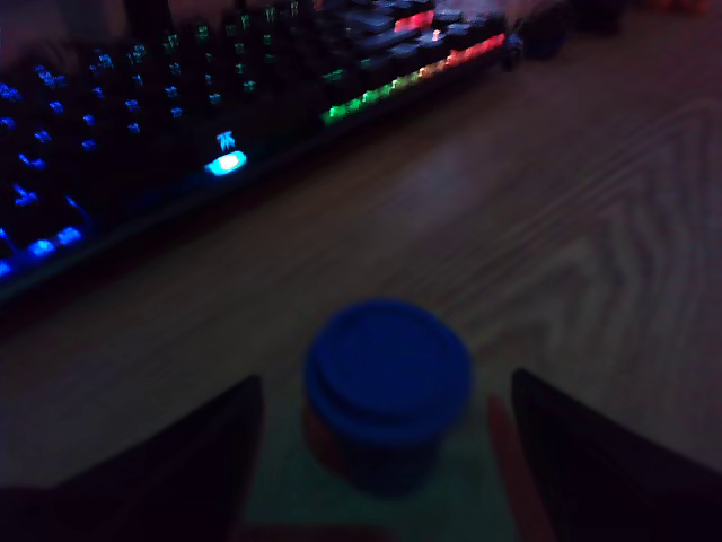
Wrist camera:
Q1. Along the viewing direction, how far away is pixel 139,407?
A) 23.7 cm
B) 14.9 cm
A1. B

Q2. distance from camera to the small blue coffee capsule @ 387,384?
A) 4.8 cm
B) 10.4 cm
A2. B

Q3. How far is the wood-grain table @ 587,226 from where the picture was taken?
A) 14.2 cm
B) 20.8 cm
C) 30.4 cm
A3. B

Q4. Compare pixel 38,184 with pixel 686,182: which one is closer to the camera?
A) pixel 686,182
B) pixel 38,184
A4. B

